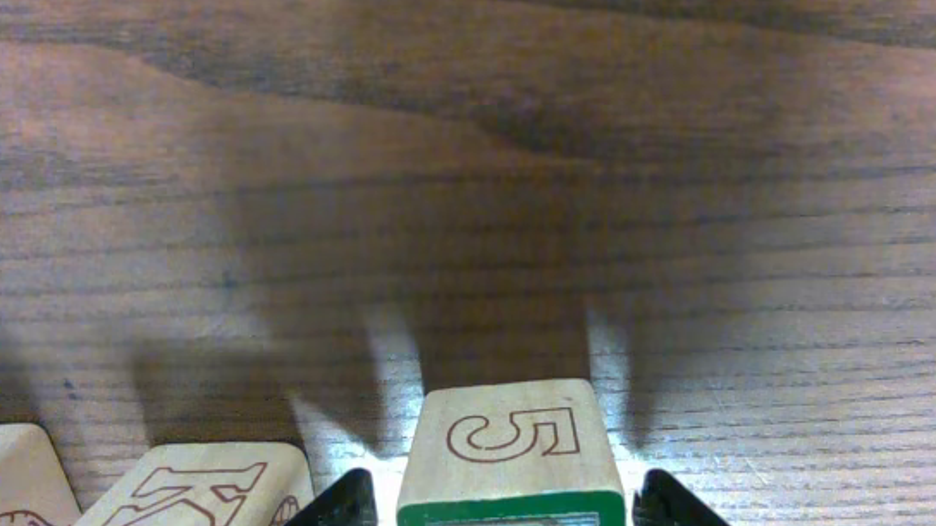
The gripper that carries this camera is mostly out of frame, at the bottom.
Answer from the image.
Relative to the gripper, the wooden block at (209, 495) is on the left.
